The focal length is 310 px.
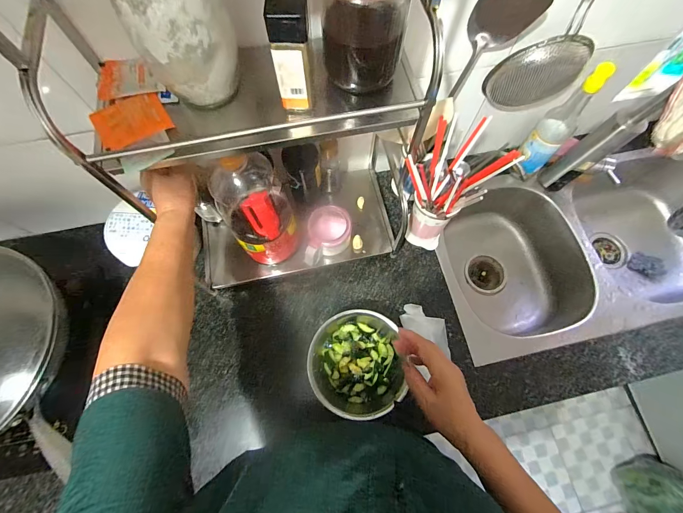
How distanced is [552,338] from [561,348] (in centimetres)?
9.4

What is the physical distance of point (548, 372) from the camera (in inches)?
23.86

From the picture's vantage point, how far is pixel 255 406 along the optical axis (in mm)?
581

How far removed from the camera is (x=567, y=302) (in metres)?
0.730

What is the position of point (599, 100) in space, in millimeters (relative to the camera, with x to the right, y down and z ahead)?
(568, -344, 673)

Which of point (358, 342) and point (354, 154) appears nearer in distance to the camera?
point (358, 342)

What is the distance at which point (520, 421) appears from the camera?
1.372 metres

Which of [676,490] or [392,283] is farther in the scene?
[676,490]

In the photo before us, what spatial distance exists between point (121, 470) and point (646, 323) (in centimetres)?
91.6

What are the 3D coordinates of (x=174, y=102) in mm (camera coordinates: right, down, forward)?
(-208, -191, 380)

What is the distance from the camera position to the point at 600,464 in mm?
1336

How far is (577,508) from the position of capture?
130.4 cm

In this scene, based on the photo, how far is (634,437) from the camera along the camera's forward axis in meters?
1.380

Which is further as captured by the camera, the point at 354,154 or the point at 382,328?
the point at 354,154

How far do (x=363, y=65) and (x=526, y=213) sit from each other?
25.69 inches

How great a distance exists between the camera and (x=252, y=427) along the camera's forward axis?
567 mm

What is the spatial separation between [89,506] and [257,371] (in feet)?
1.296

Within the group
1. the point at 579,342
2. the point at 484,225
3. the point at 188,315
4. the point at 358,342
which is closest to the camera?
the point at 188,315

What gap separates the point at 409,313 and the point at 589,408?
4.390 ft

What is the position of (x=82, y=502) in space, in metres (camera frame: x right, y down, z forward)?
(-0.183, 0.173, 0.216)

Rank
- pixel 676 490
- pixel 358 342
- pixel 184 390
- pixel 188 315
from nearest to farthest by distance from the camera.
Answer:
pixel 184 390, pixel 188 315, pixel 358 342, pixel 676 490

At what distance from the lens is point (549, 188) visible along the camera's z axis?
73.3cm

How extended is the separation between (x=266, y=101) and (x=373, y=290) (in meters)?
0.408
